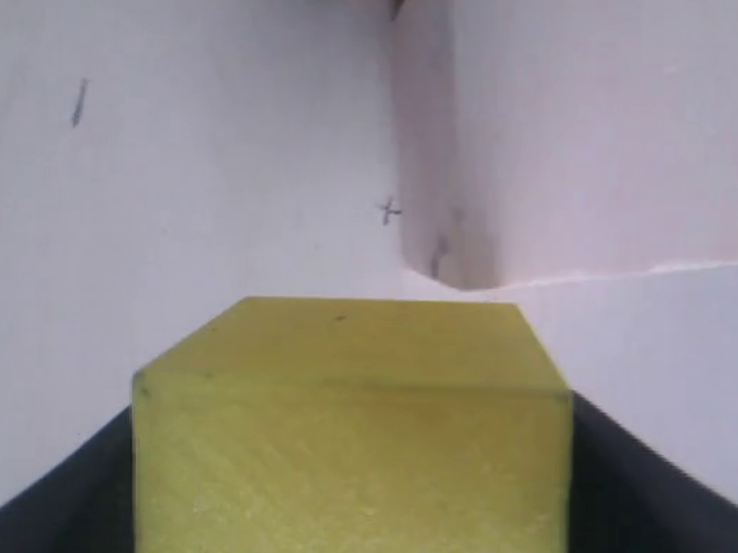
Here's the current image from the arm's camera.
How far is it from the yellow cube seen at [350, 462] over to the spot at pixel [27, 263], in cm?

Approx. 17.7 cm

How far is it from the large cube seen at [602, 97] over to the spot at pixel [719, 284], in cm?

Approx. 12.8 cm

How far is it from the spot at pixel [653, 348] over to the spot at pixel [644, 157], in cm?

Approx. 11.3 cm

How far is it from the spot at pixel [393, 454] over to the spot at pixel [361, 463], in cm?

Approx. 0.4 cm

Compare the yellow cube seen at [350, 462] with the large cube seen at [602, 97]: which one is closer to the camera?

The yellow cube

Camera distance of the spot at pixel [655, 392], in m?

Approx. 0.251 m

